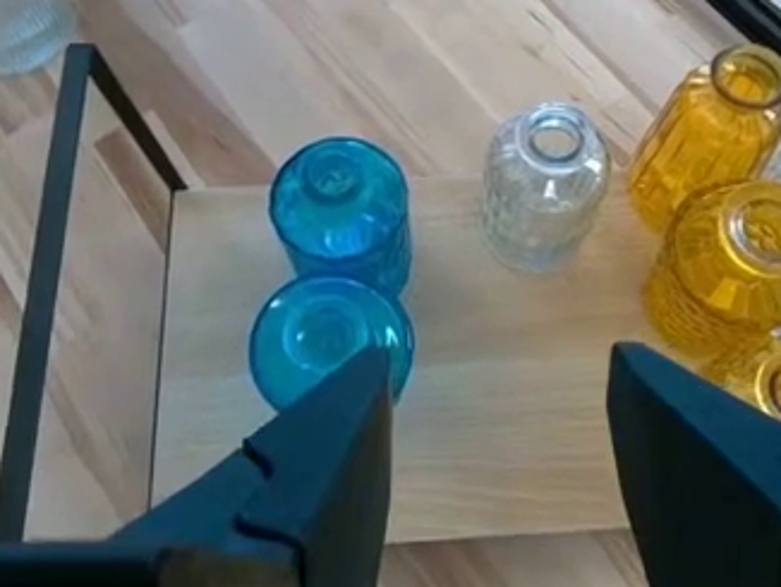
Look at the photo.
In a NumPy image array indexed as img[row, col] with row 0 at the top, is the row index of the yellow vase at (x=710, y=140) smaller than that of the amber vase at (x=779, y=374)?
yes
If the photo is trimmed a little at a time from the bottom, which of the amber vase at (x=779, y=374) or the yellow vase at (x=710, y=140) gets cut off first?
the amber vase
